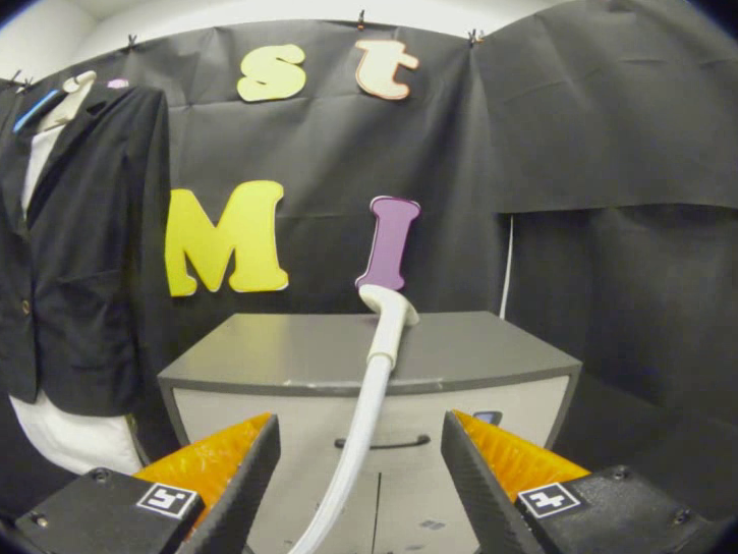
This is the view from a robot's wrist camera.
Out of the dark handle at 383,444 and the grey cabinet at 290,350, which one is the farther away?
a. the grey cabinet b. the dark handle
a.
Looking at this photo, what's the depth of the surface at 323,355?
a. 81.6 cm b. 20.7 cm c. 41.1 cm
c.
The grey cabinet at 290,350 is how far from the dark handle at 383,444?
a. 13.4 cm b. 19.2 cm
b.
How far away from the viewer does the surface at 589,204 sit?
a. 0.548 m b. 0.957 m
a.
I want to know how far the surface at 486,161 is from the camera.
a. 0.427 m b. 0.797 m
b.
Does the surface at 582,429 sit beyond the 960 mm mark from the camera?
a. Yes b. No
b.
